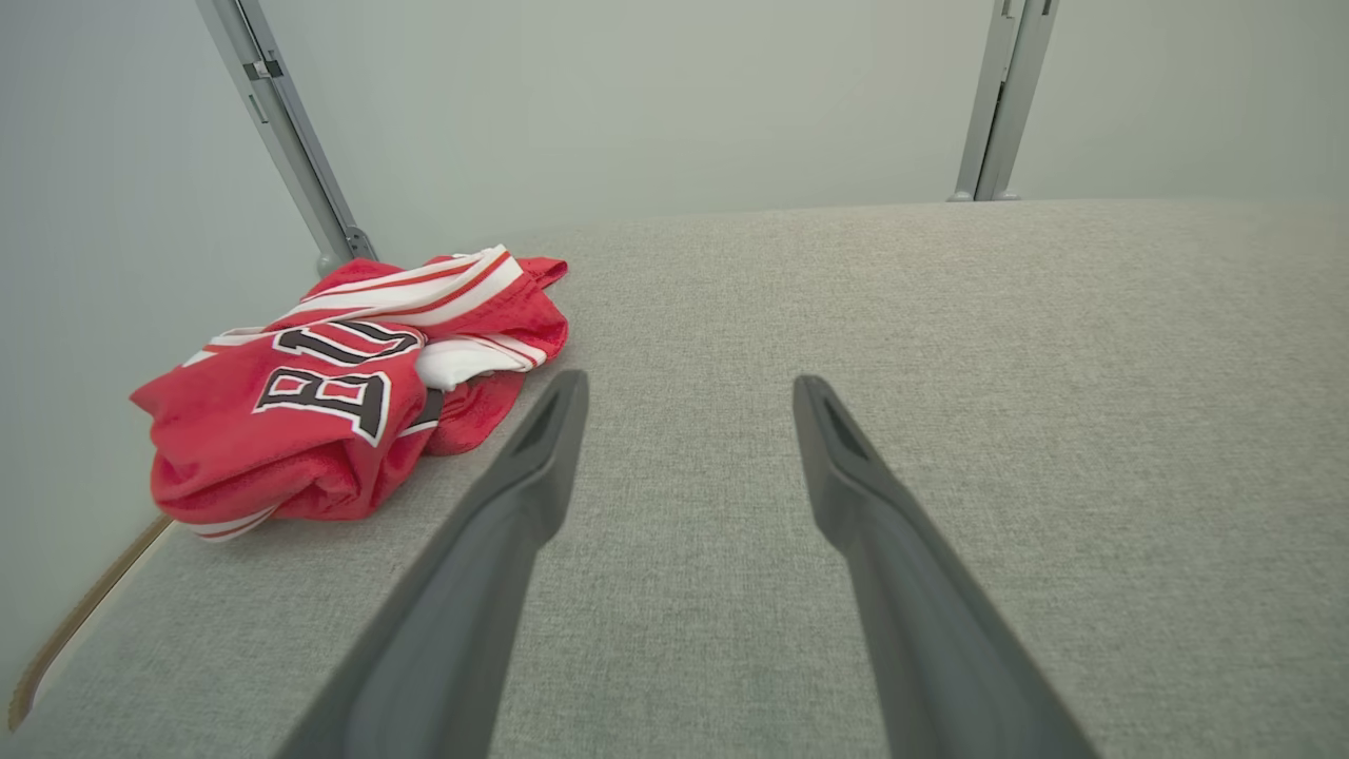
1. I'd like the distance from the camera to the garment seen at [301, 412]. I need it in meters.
0.182 m or so.
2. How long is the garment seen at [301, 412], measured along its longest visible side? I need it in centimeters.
Roughly 24.2 cm.
